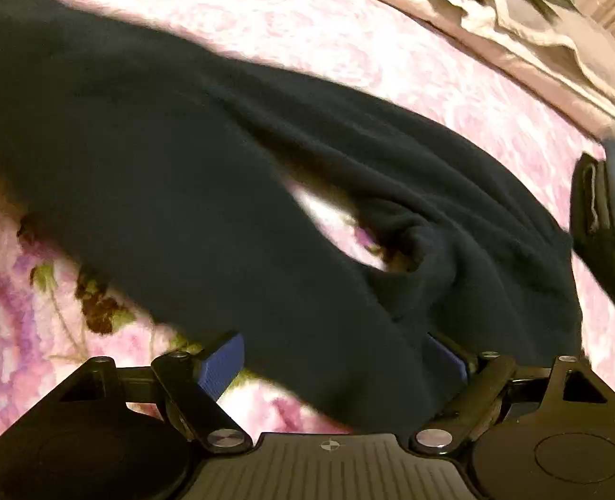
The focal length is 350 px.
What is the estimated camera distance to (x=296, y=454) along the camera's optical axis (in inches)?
2.08

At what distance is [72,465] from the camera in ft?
0.14

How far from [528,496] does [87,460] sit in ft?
0.23

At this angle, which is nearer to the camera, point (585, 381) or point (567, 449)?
point (567, 449)

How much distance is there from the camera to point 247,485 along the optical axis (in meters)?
0.04

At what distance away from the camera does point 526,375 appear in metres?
0.08

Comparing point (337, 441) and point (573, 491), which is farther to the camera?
point (337, 441)

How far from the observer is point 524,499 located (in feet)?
0.12

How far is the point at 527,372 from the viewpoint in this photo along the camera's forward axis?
0.266 feet

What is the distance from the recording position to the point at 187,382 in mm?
79

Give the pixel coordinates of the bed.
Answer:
[378,46]

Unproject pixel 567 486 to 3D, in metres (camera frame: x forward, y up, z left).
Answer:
(0.035, -0.038, -0.040)

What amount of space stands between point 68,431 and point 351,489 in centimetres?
5.3

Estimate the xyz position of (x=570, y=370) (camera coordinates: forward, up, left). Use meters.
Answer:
(0.071, -0.032, -0.068)

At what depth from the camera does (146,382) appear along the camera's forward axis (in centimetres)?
8.0

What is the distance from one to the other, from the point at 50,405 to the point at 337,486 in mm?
63

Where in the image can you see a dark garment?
(198, 150)

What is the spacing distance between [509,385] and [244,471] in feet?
0.23
